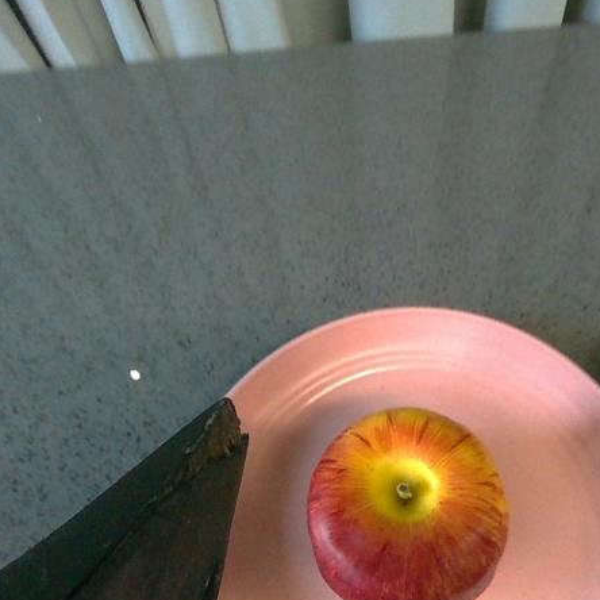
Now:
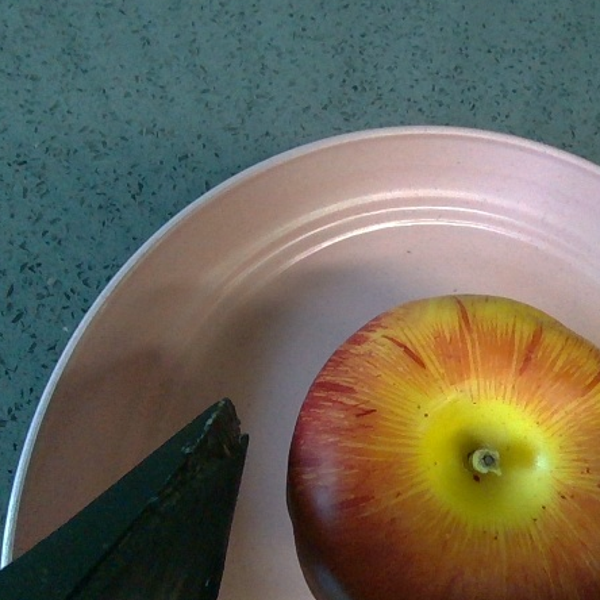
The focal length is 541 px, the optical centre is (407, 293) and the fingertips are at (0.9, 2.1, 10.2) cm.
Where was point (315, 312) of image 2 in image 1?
[324, 432]
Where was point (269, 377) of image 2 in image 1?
[297, 474]
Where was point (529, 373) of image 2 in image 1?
[422, 443]
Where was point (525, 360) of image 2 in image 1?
[419, 436]
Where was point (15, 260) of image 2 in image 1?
[140, 419]
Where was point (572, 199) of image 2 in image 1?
[483, 342]
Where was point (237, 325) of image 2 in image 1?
[276, 445]
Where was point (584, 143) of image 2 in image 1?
[498, 300]
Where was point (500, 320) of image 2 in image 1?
[407, 418]
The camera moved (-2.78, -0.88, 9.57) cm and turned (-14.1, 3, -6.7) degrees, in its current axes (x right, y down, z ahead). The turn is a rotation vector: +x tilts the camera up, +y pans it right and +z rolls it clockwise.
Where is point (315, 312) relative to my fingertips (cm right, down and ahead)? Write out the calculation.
In image 1: (324, 432)
Lens distortion: small
Without the rotation = (324, 432) rotated by (14.1, -3, 6.7) degrees = (290, 285)
Disparity in y = 285 − 312 = -27 px
Pixels from centre = 285 − 293 = -8 px
Depth = (focal length × move down − pixels from centre × move ahead) ÷ disparity = (541 × (-0.88) − (-8) × 9.57) ÷ (-27) = (-476.08 − (-76.56)) ÷ (-27) = -399.52 ÷ (-27) = 14.8 cm
Right of the camera = (x − centre x) × depth ÷ focal length = (315 − 407) × 14.8 ÷ 541 = -2.5 cm
Down from the camera = (y − centre y) × depth ÷ focal length = (312 − 293) × 14.8 ÷ 541 = 0.5 cm
From the fingertips = (right, down, depth) − fingertips = (-2.5, 0.5, 14.8) − (0.9, 2.1, 10.2) = (-3.4, -1.6, 4.6) cm
Between the fingers? no
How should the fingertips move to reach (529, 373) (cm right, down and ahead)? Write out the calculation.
In image 1: (422, 443)
Lens distortion: small
Without the rotation = (422, 443) rotated by (14.1, -3, 6.7) degrees = (384, 306)
Disparity in x = 384 − 529 = -145 px
Pixels from centre = 384 − 407 = -23 px
Depth = (focal length × move right − pixels from centre × move ahead) ÷ disparity = (541 × (-2.78) − (-23) × 9.57) ÷ (-145) = (-1503.98 − (-220.11)) ÷ (-145) = -1283.87 ÷ (-145) = 8.9 cm
Right of the camera = (x − centre x) × depth ÷ focal length = (529 − 407) × 8.9 ÷ 541 = 2.0 cm
Down from the camera = (y − centre y) × depth ÷ focal length = (373 − 293) × 8.9 ÷ 541 = 1.3 cm
From the fingertips = (right, down, depth) − fingertips = (2.0, 1.3, 8.9) − (0.9, 2.1, 10.2) = (1.1, -0.8, -1.3) cm
Between the fingers? maybe
